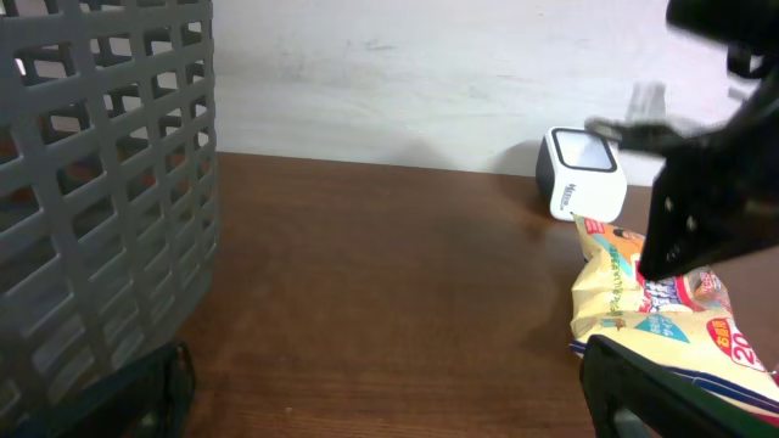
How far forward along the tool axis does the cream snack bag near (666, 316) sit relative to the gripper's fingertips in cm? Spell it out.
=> sixteen centimetres
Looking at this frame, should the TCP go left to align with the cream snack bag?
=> no
